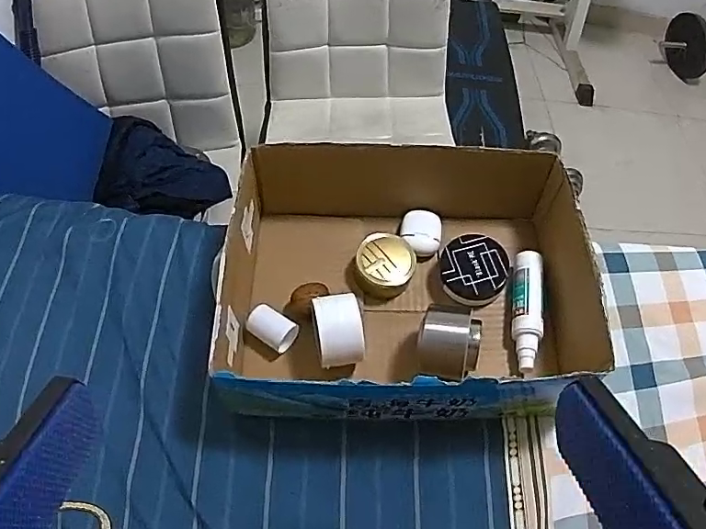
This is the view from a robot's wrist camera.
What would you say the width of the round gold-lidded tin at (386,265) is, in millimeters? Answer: 61 mm
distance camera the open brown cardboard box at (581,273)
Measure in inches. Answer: 19.3 in
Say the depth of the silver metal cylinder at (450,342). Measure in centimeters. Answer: 47.4 cm
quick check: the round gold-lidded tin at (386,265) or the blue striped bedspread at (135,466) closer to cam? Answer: The blue striped bedspread
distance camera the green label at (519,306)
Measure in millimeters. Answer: 529 mm
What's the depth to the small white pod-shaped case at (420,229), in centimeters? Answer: 59.8 cm
